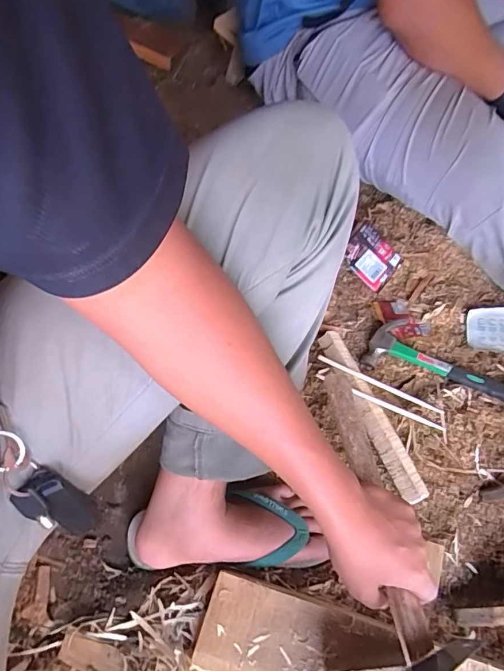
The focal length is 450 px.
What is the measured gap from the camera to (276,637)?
0.452 m

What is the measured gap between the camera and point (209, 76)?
107.3 centimetres

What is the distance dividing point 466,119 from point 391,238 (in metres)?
0.228

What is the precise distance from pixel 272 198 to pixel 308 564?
0.428 meters

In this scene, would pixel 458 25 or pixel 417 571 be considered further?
pixel 458 25

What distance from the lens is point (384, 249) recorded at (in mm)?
760

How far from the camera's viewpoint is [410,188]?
26.51 inches

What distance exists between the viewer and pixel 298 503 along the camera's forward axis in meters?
0.560

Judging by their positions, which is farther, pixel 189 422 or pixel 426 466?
pixel 426 466

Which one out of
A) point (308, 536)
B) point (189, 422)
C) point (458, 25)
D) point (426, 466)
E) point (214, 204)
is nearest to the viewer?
point (214, 204)

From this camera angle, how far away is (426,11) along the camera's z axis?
26.10 inches

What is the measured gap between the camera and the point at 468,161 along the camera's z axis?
612 mm

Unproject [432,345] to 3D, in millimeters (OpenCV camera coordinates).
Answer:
(276, 17, 673)

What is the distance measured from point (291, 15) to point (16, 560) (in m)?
0.833

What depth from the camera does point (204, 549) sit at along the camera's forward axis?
485 mm

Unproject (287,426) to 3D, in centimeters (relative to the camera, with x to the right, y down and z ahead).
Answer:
(2.8, 7.0, 33.4)

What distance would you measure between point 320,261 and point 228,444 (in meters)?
0.202

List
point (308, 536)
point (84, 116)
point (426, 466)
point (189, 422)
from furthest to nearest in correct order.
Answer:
point (426, 466) > point (308, 536) > point (189, 422) > point (84, 116)

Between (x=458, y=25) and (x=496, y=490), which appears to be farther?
(x=458, y=25)

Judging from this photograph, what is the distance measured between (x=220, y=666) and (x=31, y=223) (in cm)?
47.0

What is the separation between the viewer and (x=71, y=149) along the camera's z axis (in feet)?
0.641

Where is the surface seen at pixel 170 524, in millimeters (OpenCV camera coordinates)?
(-90, 212, 486)

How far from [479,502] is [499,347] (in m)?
0.242
